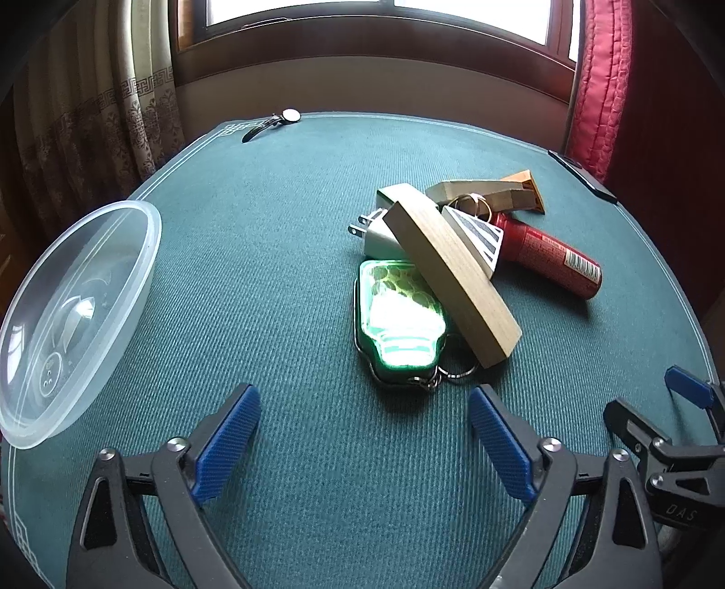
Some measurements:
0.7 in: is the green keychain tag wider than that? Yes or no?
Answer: Yes
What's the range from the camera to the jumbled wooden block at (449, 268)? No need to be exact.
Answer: About 5 in
